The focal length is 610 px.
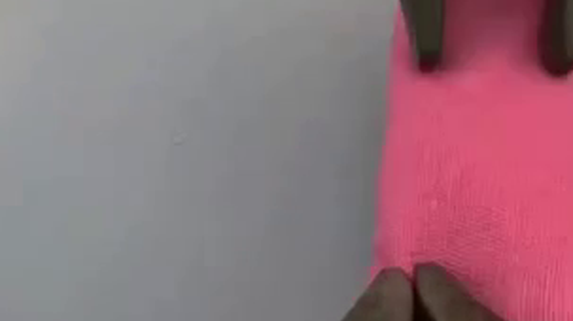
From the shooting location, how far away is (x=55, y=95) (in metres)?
0.207

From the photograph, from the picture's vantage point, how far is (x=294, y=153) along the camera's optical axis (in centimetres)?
16.8

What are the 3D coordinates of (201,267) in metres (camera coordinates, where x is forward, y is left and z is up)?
(0.150, 0.020, -0.026)

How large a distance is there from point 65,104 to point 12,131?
0.69 inches

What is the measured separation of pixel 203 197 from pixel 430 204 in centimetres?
7.0

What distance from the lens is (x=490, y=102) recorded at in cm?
12.7

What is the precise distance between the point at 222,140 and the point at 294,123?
0.82 inches

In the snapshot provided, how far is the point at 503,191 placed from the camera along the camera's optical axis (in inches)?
4.44

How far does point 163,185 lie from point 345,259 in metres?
0.056

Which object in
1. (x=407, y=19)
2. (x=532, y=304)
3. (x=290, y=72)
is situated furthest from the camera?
(x=290, y=72)

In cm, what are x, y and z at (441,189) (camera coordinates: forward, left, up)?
(11.6, -3.0, -0.6)

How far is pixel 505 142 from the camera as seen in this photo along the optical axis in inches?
4.74

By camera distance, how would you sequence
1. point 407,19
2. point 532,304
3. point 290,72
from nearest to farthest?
1. point 532,304
2. point 407,19
3. point 290,72

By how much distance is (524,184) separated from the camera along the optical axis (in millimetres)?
113

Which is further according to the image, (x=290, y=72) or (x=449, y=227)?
(x=290, y=72)

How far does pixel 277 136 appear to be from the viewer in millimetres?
174

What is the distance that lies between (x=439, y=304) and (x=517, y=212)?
0.111 ft

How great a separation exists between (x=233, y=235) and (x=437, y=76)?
0.207 ft

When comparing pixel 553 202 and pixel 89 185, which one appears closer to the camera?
pixel 553 202

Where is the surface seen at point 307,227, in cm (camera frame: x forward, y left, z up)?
(15.1, -0.5, -1.7)

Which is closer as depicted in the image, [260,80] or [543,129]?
[543,129]

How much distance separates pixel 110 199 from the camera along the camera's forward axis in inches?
6.74

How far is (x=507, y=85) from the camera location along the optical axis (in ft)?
0.426
